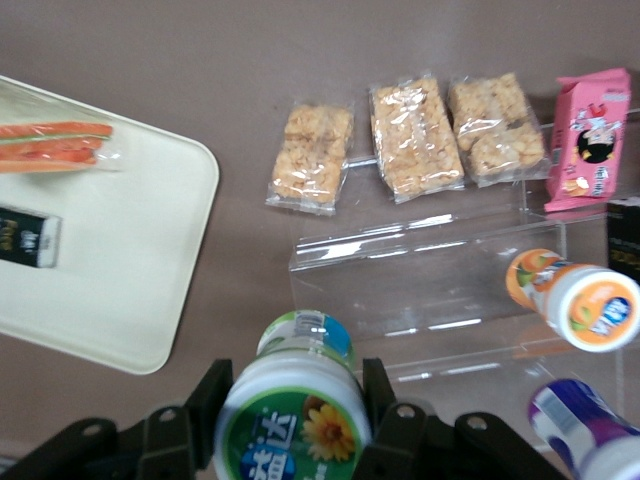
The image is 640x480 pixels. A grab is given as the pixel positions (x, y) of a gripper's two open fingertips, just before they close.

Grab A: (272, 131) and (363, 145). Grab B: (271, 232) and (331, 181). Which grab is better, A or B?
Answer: A

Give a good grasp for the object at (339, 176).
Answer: [[271, 142], [357, 163]]

